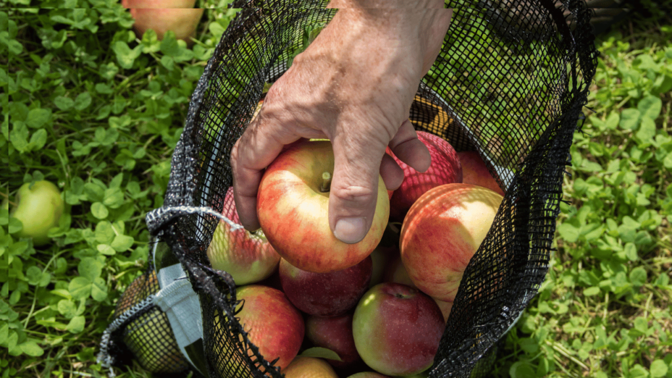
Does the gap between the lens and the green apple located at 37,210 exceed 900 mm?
No.

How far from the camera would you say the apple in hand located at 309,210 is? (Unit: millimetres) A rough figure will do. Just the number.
390

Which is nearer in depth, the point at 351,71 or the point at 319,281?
point at 351,71

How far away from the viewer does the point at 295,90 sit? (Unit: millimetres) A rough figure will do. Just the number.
394

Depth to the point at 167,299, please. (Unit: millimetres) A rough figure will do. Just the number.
472

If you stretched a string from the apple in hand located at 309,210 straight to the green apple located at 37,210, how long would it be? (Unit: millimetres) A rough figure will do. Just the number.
323

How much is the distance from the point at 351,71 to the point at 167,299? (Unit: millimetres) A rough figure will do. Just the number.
225

